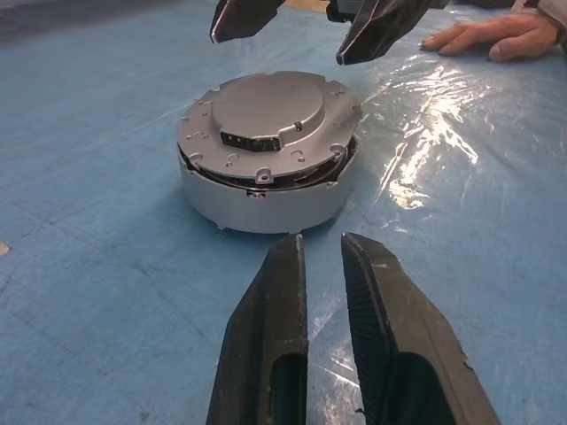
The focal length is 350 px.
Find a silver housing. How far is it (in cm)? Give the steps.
Location: (268, 143)
Opposite edges: (179, 152), (355, 152)
Size in pixels = 355 - 179 = 176 px
Actual size: about 8.0 cm
Depth = focal length * actual size / size in pixels = 350 * 8.0 / 176 = 15.9 cm
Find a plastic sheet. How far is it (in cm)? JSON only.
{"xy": [117, 300], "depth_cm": 13.7}
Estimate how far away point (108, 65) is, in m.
0.33
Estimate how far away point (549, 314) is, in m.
0.14
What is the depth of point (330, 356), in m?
0.12
